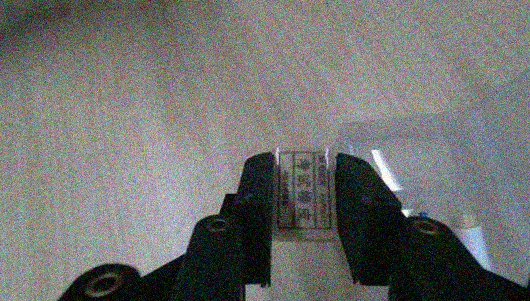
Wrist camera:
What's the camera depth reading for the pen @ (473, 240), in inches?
Somewhere near 5.5 inches.
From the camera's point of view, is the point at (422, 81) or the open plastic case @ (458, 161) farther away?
Looks like the point at (422, 81).
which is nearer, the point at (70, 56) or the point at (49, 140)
The point at (49, 140) sits closer.
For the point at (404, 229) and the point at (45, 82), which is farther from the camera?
The point at (45, 82), I'd say.
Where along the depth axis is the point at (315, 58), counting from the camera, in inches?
I'd estimate 8.3 inches.
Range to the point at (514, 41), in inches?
The camera is 8.4 inches from the point at (514, 41).
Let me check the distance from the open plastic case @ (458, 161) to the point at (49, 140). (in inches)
Close to 9.8 inches.
